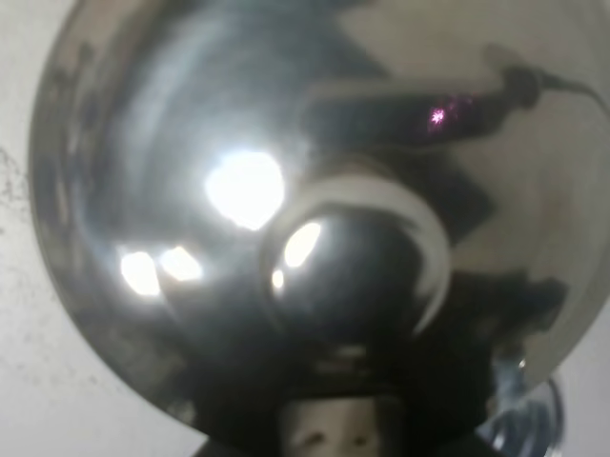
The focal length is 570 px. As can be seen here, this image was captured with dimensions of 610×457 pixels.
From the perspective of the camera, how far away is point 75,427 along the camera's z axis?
226 mm

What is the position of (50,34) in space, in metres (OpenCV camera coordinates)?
(-0.086, -0.067, 0.197)

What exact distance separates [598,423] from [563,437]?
0.018 meters

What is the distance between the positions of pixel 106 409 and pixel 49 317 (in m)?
0.043

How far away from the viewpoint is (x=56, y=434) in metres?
0.225

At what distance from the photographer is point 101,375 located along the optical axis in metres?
0.224

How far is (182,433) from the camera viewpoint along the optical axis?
23.4 centimetres

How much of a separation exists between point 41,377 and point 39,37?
12.3 cm

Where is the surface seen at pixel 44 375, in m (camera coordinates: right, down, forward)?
(-0.098, 0.054, 0.219)

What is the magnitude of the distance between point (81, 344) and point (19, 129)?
0.082m

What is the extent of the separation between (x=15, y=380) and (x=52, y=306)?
0.032 m

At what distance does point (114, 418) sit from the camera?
22.8cm

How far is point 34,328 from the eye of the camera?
216 mm

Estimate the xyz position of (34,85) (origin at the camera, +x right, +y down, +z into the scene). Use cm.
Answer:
(-9.2, -5.1, 19.9)

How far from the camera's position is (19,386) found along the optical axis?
0.218m

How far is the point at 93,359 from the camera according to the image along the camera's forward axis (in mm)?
222

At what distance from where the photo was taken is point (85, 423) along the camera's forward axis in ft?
0.742
